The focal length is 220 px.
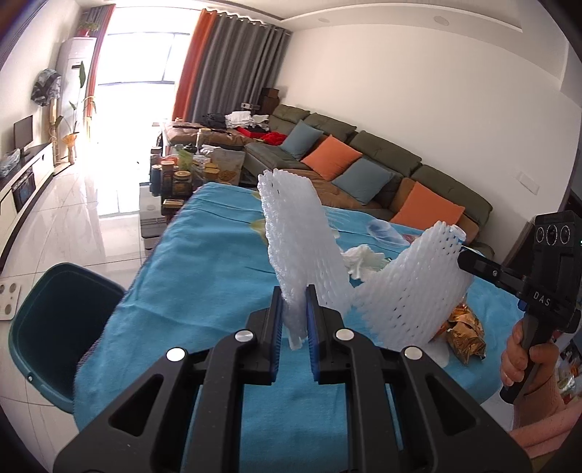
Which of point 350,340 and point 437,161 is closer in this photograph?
point 350,340

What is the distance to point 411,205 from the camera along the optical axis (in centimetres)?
141.0

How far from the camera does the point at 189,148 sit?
1.37 metres

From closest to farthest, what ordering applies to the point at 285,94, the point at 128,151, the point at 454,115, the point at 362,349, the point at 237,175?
the point at 362,349
the point at 237,175
the point at 454,115
the point at 128,151
the point at 285,94

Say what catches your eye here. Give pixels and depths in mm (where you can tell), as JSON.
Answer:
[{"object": "table", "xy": [203, 328], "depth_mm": 179}, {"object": "dark green bin", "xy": [54, 328]}]

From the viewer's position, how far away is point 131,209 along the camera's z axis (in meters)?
1.41

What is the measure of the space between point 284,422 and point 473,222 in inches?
65.17

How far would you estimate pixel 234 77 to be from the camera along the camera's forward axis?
9.314ft

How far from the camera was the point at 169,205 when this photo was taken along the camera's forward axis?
841 mm

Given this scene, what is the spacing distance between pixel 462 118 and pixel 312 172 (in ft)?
4.78

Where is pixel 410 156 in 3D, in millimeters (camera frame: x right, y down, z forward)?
(986, -654, 1607)

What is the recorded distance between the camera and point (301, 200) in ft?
0.51

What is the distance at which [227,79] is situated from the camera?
280.4 cm

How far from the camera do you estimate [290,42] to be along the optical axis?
2.77 meters

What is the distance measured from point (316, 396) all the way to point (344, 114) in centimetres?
262.1

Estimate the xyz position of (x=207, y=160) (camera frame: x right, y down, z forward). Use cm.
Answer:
(-44.3, -38.3, 105.2)

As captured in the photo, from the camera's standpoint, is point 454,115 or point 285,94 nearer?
point 454,115

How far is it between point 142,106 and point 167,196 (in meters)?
3.19
